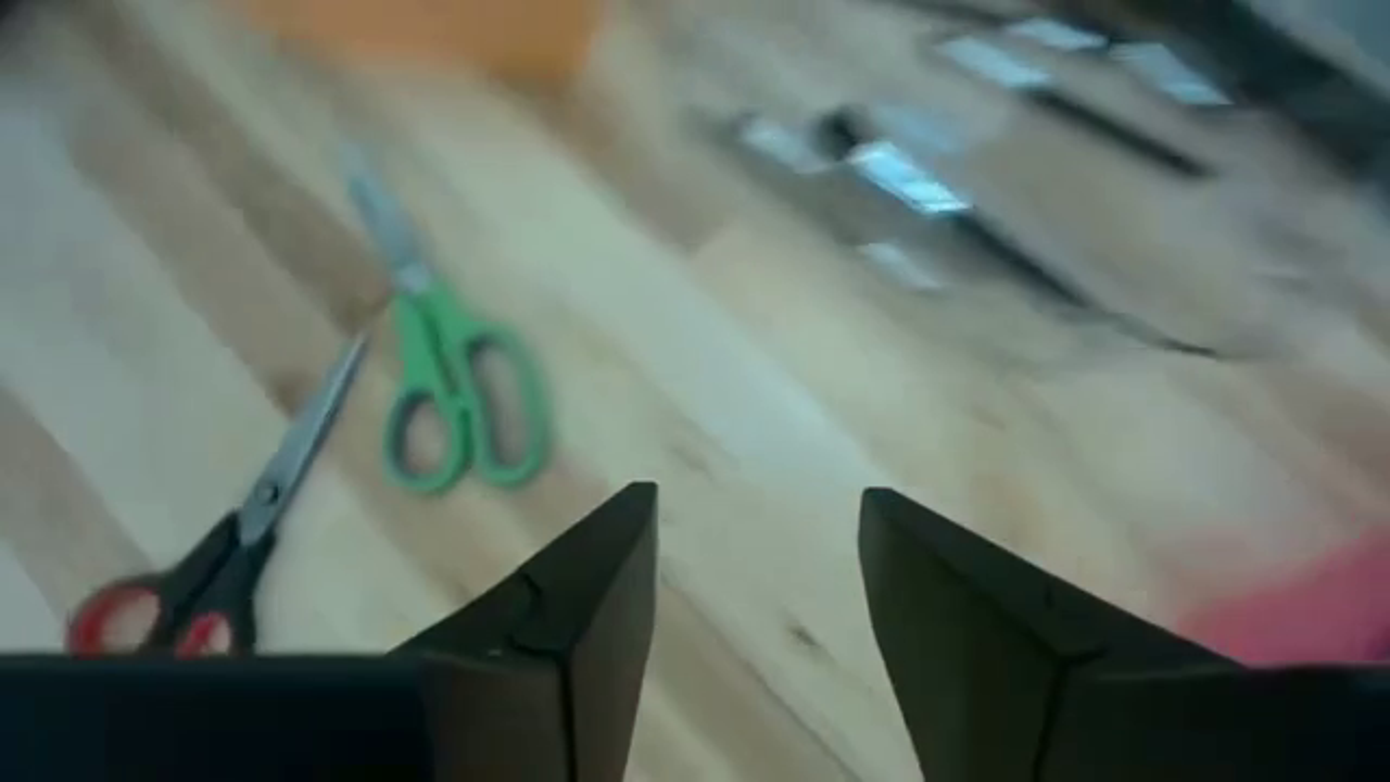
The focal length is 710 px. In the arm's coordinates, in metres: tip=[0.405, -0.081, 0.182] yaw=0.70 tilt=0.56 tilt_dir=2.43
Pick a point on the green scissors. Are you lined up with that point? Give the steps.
Green scissors: pixel (441, 329)
Spot straight below the gripper: (767, 527)
Offset right in the picture ~ -0.147 m
Offset up in the picture ~ 0.088 m
Picture right, in the arm's axes = (cos(yaw), sin(yaw)) = (cos(0.70), sin(0.70)) = (0.765, 0.644)
Picture up, in the arm's axes = (-sin(yaw), cos(yaw)) = (-0.644, 0.765)
Move = offset right * picture right + offset up * picture up = -0.147 * (0.765, 0.644) + 0.088 * (-0.644, 0.765) = (-0.169, -0.027) m
Goal = tip + move = (0.405, -0.081) + (-0.169, -0.027) = (0.236, -0.108) m
Length of the move = sqrt((-0.169)**2 + (-0.027)**2) = 0.171 m
Lined up (within 0.02 m)? 0.171 >= 0.02, so no
